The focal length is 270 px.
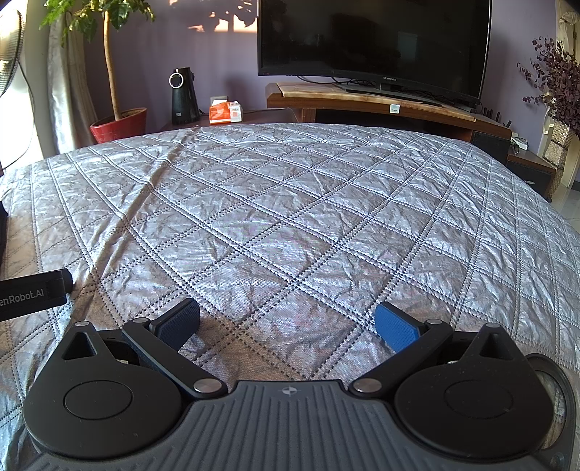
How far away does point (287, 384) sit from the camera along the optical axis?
0.056 metres

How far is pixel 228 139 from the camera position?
0.360 meters

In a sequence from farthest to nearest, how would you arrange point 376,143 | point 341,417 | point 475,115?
point 475,115 > point 376,143 > point 341,417

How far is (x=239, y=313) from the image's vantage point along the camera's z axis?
0.145m

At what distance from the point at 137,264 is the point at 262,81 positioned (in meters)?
1.244

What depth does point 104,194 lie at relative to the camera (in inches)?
9.68

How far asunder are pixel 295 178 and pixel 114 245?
179 mm

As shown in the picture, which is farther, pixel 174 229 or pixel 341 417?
pixel 174 229

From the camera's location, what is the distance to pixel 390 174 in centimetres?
30.4

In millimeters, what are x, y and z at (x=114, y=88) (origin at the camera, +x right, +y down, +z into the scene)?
(-673, -583, 737)

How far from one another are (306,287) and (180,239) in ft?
0.312

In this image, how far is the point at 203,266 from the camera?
6.44 inches

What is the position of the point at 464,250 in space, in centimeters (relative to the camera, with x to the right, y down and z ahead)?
(15.1, 0.8, 19.8)

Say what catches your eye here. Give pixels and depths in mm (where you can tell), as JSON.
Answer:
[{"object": "wooden stand", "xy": [381, 105], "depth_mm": 836}, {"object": "dried flower arrangement", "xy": [558, 83]}, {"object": "TV", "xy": [373, 43], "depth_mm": 806}]

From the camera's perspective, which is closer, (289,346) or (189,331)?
(189,331)

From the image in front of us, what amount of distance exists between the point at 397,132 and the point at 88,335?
0.533 meters

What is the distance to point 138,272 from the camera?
15.6cm

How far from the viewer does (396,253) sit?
7.67 inches
